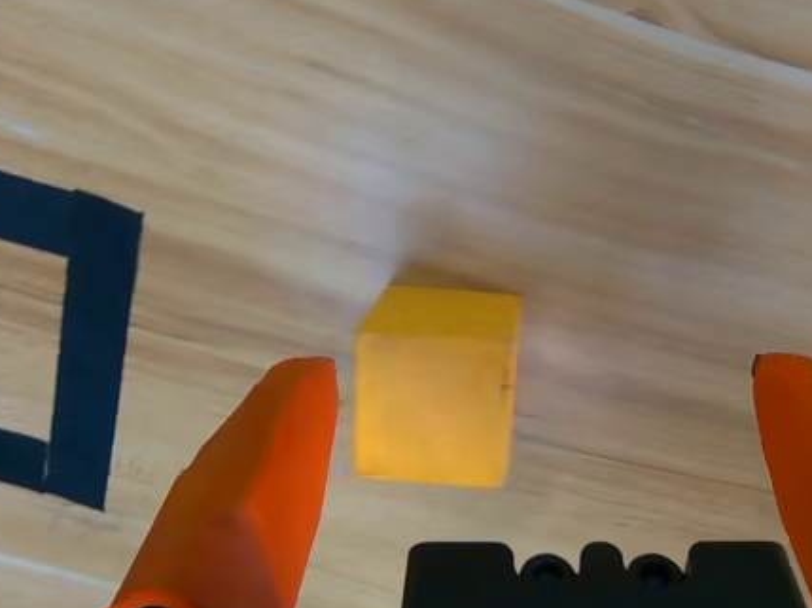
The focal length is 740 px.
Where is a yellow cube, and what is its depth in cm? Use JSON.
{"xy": [434, 347], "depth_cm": 17.7}
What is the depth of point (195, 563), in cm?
9.3
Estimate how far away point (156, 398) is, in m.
0.226
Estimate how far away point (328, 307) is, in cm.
21.4
